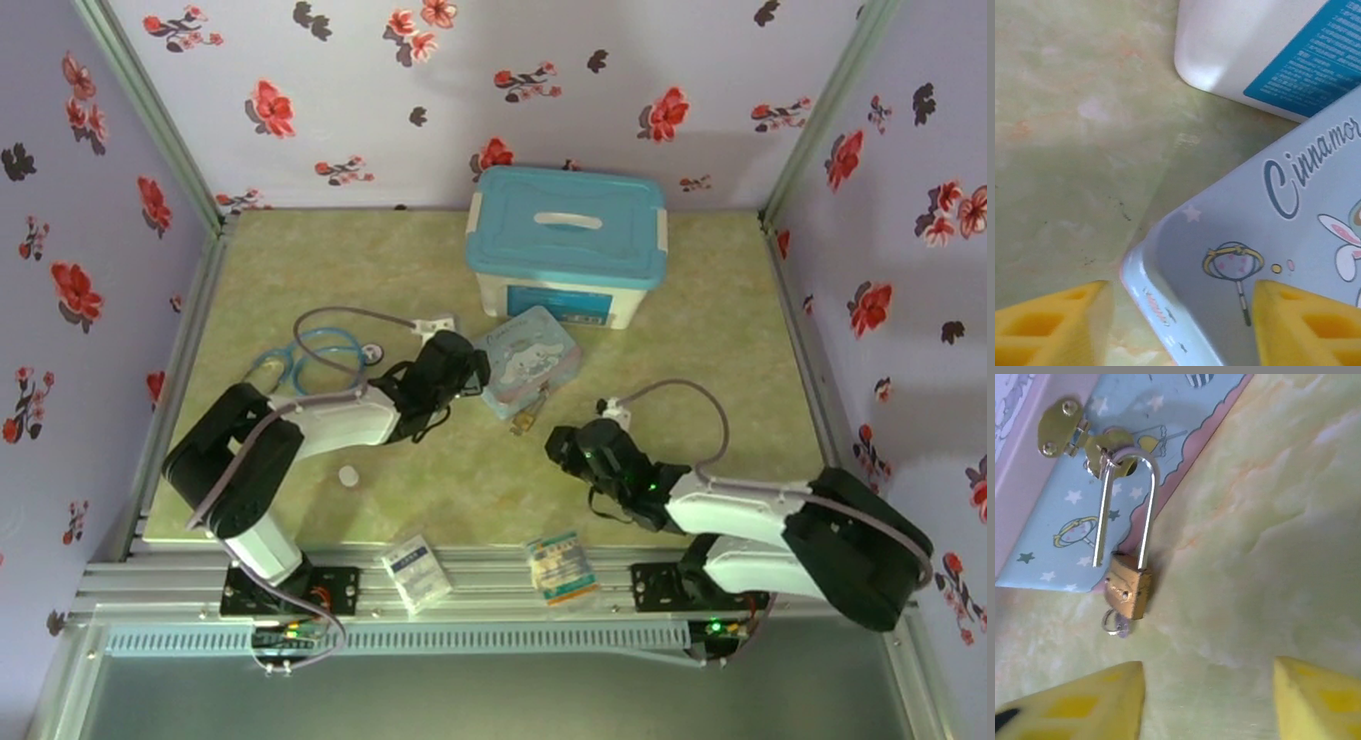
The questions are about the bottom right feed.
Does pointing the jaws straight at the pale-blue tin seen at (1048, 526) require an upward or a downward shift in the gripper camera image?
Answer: Should be up.
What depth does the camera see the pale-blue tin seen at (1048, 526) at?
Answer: Maybe 12.9 cm.
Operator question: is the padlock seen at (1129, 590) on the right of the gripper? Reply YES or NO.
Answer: NO.
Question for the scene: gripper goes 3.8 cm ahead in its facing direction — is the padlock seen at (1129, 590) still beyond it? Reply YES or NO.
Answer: YES.
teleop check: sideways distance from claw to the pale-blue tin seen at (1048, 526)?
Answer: Around 6.9 cm to the left.
